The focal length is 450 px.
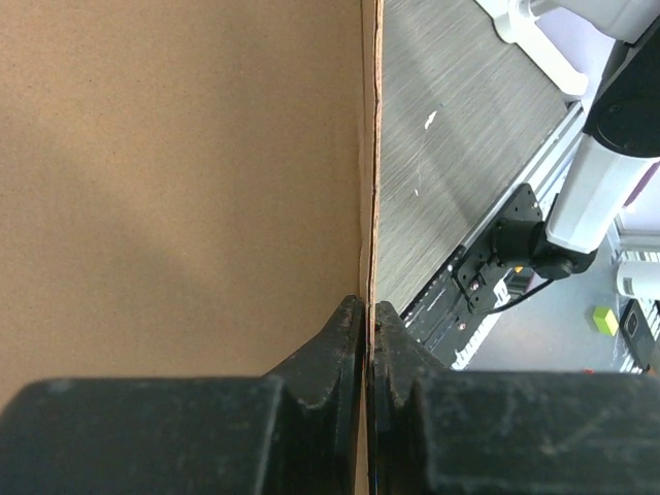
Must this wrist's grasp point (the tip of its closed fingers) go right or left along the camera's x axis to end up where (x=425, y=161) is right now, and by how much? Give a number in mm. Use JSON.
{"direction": "right", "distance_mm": 103}

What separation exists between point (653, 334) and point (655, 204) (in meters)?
0.333

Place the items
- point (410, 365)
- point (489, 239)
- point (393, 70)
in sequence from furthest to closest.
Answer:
1. point (489, 239)
2. point (393, 70)
3. point (410, 365)

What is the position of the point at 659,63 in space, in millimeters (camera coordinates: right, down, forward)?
(184, -103, 231)

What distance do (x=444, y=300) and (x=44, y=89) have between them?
47.9 cm

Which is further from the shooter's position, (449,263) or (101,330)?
(449,263)

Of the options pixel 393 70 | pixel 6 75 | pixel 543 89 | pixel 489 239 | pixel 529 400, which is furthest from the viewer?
pixel 543 89

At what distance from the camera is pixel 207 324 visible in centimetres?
15.8

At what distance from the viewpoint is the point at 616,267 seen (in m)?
0.808

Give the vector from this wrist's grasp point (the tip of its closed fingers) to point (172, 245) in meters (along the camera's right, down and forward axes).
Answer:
(-0.066, -0.019, 0.010)

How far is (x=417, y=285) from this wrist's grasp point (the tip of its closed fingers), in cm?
39.4

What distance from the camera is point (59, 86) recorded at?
0.517ft

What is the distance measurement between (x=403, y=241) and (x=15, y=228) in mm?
407

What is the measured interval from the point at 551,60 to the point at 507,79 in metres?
0.093

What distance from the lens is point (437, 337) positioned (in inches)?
21.58

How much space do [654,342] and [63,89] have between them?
3.714 feet

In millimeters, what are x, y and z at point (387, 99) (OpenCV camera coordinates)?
(64, -164, 491)

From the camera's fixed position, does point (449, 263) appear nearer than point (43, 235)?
No

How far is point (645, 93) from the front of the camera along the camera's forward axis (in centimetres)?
24.7

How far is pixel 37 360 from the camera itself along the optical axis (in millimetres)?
157

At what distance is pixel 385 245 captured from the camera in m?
0.501

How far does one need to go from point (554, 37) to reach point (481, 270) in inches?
15.61

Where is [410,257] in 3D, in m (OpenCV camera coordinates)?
(0.097, 0.012, 0.523)

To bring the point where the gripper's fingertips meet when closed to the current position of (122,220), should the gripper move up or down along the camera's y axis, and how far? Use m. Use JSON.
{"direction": "up", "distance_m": 0.028}

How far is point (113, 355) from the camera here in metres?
0.158

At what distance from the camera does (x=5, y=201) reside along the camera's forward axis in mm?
155

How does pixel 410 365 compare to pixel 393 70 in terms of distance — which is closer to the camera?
pixel 410 365
